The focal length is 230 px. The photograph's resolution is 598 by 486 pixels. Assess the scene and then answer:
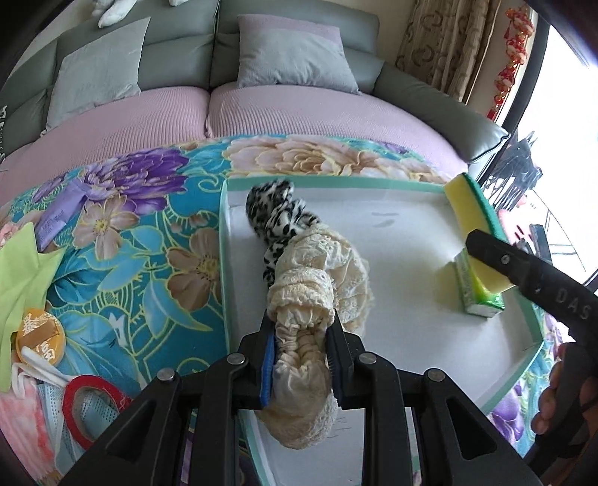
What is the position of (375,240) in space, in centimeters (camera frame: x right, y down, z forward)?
(6.9, -1.5, 19.9)

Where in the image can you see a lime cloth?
[18, 272]

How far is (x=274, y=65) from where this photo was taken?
0.497 metres

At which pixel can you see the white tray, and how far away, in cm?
(411, 261), 19.1 cm

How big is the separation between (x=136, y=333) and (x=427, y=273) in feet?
0.779

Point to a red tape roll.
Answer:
[89, 403]

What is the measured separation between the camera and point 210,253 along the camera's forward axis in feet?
0.549

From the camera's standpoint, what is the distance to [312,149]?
29.5 centimetres

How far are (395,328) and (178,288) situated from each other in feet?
0.516

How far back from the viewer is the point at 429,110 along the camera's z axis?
0.640 metres

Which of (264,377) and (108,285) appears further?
(108,285)

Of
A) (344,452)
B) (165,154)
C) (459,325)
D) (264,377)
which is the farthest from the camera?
(165,154)

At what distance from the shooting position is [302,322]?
9.6 centimetres

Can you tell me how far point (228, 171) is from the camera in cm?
23.1

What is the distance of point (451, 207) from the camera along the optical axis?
0.852 feet

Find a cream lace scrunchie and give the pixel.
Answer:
(310, 295)

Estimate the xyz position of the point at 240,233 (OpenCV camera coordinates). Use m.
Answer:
(-0.045, -0.019, 0.179)

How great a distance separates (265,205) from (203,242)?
0.065m

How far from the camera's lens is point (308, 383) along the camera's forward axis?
82mm

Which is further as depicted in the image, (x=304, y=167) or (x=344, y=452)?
(x=304, y=167)

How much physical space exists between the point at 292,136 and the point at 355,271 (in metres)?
0.281

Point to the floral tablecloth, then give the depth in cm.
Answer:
(149, 232), 16.7 cm

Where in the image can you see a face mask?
[49, 407]
